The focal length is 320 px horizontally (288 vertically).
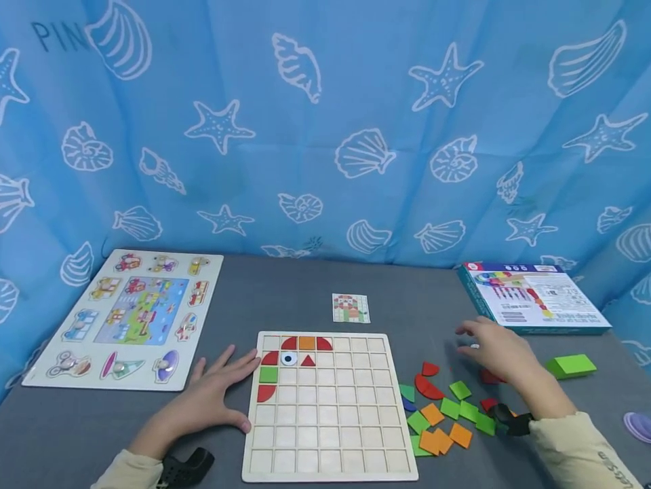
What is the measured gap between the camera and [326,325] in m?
0.577

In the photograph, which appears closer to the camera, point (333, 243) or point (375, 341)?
point (375, 341)

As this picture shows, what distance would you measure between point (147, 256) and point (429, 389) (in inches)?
23.43

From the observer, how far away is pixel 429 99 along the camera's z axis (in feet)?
1.487

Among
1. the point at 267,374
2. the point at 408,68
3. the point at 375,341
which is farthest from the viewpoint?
the point at 375,341

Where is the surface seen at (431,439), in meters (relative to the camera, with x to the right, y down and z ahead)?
(0.144, 0.296, 0.448)

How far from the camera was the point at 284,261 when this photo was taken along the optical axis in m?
0.707

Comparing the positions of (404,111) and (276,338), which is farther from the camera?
(276,338)

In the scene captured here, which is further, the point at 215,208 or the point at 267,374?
the point at 215,208

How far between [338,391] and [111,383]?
0.334m

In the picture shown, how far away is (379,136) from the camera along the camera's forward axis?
50.4 centimetres

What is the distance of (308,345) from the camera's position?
539mm

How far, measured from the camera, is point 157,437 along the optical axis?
1.167 ft

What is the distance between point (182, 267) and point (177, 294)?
0.241 ft

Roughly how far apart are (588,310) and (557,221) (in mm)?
189

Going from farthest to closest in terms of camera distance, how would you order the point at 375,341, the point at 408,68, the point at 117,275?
1. the point at 117,275
2. the point at 375,341
3. the point at 408,68

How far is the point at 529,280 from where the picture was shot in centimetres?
66.5

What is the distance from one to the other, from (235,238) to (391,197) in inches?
13.13

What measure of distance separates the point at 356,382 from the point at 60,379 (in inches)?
17.21

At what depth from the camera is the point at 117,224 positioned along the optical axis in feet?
2.098

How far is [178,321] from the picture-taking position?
1.803 feet

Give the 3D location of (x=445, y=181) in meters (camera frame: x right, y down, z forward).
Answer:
(0.207, -0.120, 0.563)

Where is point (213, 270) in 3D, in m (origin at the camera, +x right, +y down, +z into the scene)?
(-0.230, 0.058, 0.649)
